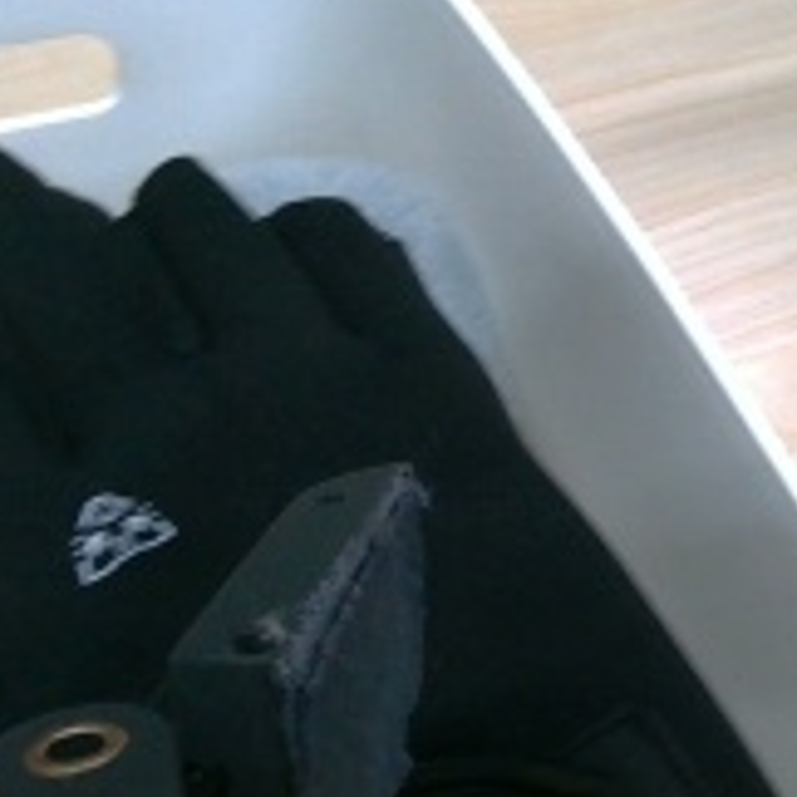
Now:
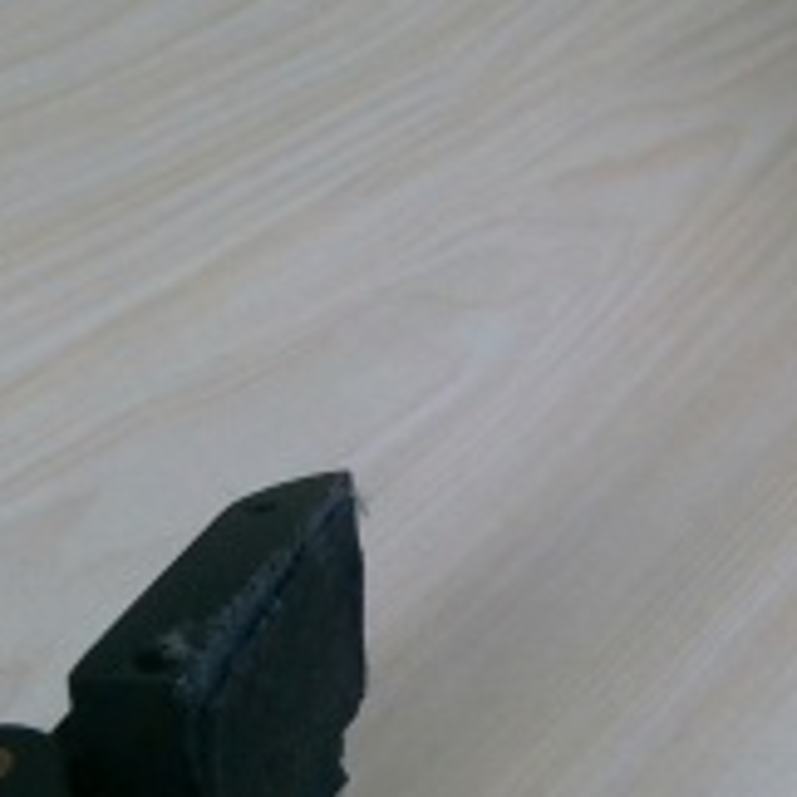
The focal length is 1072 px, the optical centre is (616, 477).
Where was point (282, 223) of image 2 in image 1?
out of view
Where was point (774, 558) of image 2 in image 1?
out of view
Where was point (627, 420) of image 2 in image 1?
out of view
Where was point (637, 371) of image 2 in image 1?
out of view
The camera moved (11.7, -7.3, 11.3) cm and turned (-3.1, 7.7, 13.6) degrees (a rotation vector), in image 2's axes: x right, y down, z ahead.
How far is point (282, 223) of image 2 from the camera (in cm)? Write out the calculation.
In image 1: out of view, so can't triangulate
Estimated depth ≈ 26.5 cm
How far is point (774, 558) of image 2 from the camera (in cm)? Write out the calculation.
In image 1: out of view, so can't triangulate
Estimated depth ≈ 25.8 cm
